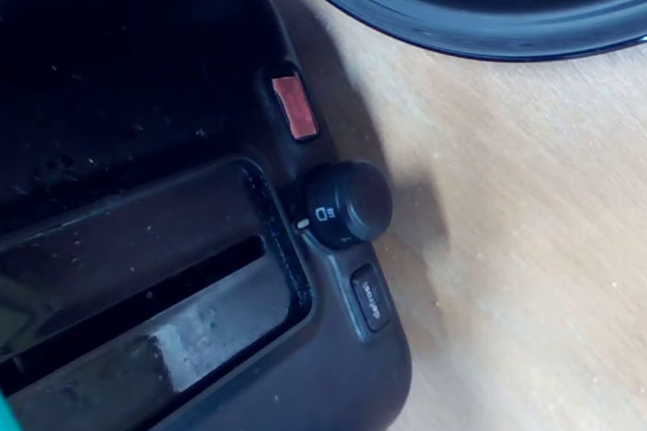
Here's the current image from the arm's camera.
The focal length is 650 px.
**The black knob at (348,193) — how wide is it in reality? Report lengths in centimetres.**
3.9 cm.

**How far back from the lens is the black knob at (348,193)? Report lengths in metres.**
0.266 m.

